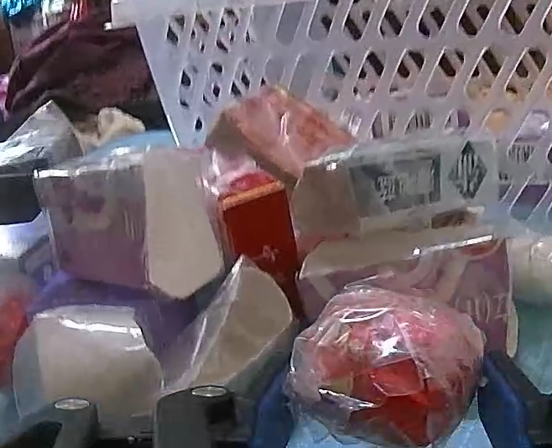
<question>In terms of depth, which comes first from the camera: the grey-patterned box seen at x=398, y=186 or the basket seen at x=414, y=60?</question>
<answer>The grey-patterned box</answer>
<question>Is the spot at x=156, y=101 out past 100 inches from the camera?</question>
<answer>No</answer>
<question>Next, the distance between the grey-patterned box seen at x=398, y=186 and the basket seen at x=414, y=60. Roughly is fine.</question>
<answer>3 inches</answer>
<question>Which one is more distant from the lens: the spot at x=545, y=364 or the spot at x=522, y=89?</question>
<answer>The spot at x=522, y=89</answer>
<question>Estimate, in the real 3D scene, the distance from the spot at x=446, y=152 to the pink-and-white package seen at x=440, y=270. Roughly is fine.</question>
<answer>2 inches</answer>
